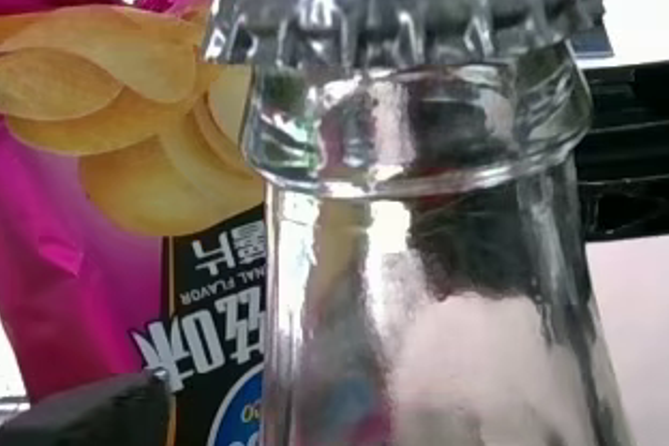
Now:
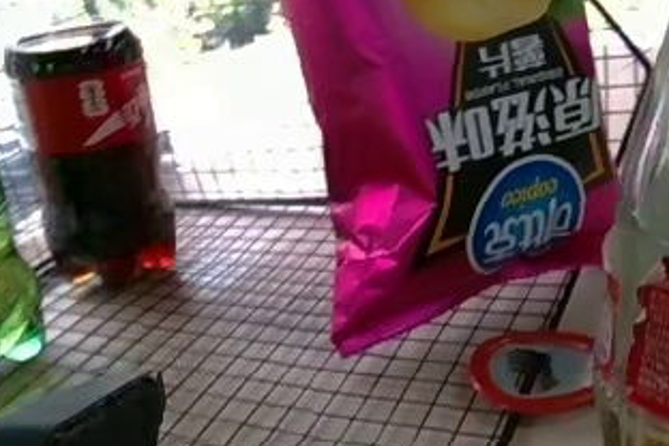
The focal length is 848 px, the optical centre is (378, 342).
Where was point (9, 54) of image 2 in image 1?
out of view
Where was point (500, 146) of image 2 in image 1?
[232, 353]
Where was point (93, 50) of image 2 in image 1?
out of view
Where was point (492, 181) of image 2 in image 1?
[226, 395]
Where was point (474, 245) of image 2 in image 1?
out of view
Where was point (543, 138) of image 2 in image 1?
hidden
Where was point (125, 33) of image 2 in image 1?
out of view
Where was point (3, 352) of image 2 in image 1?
out of view
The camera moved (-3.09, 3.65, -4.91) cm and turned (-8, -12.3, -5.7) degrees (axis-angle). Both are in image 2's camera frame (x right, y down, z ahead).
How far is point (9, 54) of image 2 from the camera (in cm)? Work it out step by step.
Same point in image 1: out of view, so can't triangulate
Depth ≈ 36.0 cm
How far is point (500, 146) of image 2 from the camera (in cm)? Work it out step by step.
Same point in image 1: (232, 353)
Lens distortion: small
With the camera's turn undone = (232, 353) rotated by (8, 12.3, 5.7) degrees = (421, 229)
Parallax in y = 229 − 146 = 83 px
Pixels from centre = 229 − 342 = -113 px
Depth = (focal length × move down − pixels from centre × move ahead) ÷ parallax = (848 × 3.65 − (-113) × (-4.91)) ÷ 83 = (3095.2 − 554.83) ÷ 83 = 2540.37 ÷ 83 = 30.6 cm
